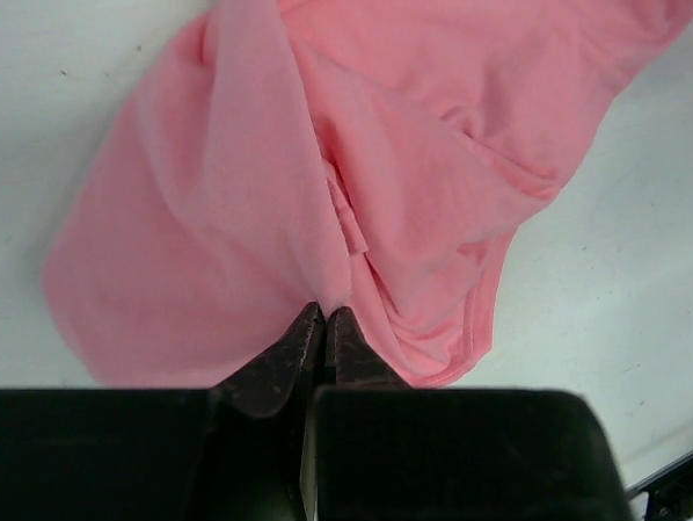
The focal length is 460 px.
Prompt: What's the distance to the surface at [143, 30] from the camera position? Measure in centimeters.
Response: About 22.6 centimeters.

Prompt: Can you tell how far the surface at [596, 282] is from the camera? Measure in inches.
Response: About 15.3 inches.

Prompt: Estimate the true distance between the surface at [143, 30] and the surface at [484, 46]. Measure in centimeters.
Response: About 20.2 centimeters.

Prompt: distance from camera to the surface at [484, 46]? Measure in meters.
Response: About 0.290 meters.

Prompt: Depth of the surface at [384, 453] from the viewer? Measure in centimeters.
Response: About 3.2 centimeters.

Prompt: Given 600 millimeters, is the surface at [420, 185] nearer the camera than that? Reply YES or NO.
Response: YES.

